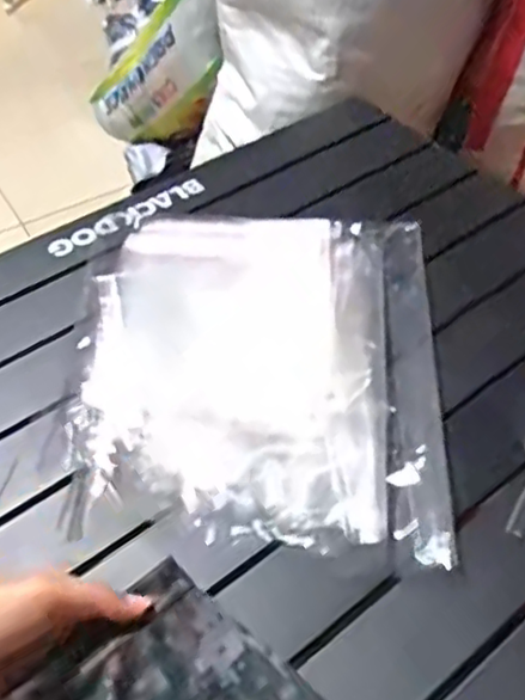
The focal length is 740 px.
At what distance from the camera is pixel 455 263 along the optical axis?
0.600m

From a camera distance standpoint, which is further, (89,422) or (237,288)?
(237,288)

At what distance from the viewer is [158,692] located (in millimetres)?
373

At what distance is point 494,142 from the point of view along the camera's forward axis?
92.4 cm

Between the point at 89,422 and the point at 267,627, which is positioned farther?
the point at 89,422

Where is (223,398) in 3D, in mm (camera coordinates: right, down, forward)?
(-27, 32, 499)

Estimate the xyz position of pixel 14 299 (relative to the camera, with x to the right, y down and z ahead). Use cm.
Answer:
(-19.5, -4.0, 58.2)

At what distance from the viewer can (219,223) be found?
624 mm

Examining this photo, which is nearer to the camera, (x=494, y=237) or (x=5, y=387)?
(x=5, y=387)

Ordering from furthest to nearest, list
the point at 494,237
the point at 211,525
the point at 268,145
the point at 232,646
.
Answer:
the point at 268,145 > the point at 494,237 > the point at 211,525 > the point at 232,646

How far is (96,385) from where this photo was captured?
507mm

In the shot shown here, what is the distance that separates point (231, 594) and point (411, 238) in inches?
12.95

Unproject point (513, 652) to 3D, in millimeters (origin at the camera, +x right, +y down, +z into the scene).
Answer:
(134, 161, 397)

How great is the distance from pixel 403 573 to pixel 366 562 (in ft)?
0.071

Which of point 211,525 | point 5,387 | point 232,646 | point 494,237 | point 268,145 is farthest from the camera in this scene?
point 268,145

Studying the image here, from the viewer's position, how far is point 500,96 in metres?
0.873

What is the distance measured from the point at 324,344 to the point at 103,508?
18.8 centimetres

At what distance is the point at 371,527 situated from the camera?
1.448 ft

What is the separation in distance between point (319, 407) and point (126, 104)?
1144 millimetres

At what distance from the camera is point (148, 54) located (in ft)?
4.082

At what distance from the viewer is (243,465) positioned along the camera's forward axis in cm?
46.7

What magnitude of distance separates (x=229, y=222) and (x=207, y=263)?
0.056 m

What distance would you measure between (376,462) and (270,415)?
7.6 centimetres
